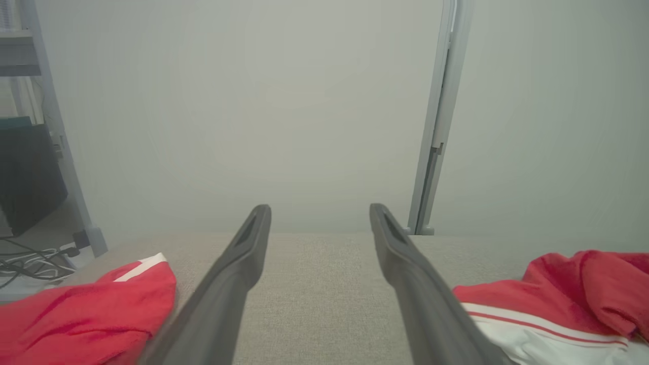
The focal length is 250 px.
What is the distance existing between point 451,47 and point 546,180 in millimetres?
482

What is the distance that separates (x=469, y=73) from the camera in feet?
2.02

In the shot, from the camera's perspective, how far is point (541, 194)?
0.73 metres

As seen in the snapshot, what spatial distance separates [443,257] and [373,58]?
47.8 cm

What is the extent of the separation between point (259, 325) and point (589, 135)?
0.96 meters

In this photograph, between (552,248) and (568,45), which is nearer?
(552,248)

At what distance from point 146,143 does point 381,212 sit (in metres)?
0.73

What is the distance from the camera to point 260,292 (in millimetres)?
301

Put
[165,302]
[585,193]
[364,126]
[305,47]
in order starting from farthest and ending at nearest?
[585,193]
[364,126]
[305,47]
[165,302]

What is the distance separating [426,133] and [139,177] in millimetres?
779

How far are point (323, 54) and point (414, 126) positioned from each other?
291 mm

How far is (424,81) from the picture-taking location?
24.32 inches

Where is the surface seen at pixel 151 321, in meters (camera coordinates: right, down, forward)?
(-0.162, 0.121, 0.228)

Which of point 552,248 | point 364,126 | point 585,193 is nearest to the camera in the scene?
point 552,248

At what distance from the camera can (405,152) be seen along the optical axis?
0.68 metres

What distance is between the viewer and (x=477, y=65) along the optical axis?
0.61 metres

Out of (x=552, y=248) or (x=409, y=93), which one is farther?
(x=409, y=93)

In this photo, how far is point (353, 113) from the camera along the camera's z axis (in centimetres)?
63.7

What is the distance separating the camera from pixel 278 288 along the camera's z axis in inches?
12.14

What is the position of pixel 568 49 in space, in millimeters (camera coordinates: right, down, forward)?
(614, -362, 592)

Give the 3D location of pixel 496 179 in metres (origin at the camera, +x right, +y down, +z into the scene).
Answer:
(0.498, -0.042, 0.715)

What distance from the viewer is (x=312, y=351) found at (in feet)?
0.75

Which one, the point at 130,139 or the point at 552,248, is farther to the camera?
the point at 130,139
